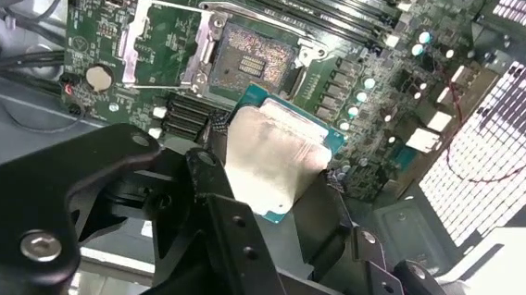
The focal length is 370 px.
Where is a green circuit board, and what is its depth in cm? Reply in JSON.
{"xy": [353, 10], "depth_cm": 26.4}
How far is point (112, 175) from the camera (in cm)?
8.9
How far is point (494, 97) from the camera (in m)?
0.26
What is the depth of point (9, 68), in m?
0.31
